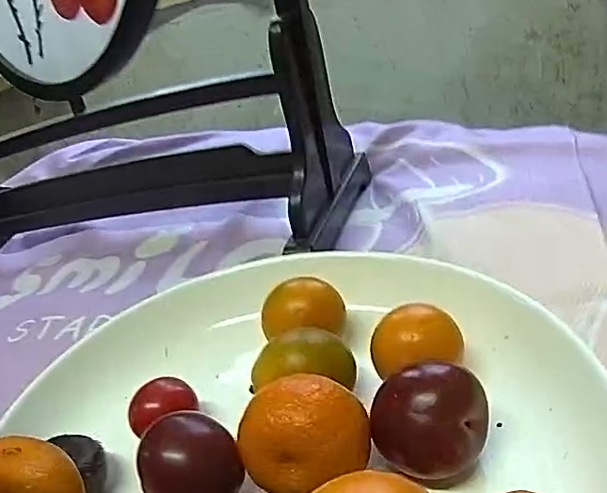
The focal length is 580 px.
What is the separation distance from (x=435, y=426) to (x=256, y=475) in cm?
6.2

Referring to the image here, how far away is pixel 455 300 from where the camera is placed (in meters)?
0.249

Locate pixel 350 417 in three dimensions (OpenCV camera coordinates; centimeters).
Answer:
(1.5, 5.5, 18.0)

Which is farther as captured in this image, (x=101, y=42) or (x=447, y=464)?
(x=101, y=42)

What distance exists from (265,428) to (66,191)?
0.333 m

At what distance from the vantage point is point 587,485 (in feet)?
0.522

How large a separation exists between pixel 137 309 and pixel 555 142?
314 millimetres

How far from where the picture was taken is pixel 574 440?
0.583ft

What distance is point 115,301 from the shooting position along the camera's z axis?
34.4cm

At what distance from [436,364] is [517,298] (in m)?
0.063

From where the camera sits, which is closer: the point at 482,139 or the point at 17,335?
the point at 17,335

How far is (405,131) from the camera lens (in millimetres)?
474

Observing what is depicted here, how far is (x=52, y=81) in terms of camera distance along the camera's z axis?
0.397 metres

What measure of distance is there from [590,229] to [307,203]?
159mm

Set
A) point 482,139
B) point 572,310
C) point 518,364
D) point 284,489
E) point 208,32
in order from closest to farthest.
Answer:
point 284,489 → point 518,364 → point 572,310 → point 482,139 → point 208,32

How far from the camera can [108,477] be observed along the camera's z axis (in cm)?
22.5

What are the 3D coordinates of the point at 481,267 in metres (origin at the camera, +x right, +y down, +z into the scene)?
(0.091, 0.009, 0.290)

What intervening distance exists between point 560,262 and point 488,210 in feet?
0.235

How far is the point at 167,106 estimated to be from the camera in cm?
37.0

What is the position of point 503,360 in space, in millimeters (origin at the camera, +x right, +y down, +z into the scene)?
(80, 44, 221)

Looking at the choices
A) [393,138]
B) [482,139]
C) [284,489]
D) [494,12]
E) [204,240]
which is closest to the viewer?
[284,489]

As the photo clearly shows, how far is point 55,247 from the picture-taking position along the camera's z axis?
0.454 meters

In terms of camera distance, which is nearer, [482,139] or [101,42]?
[101,42]
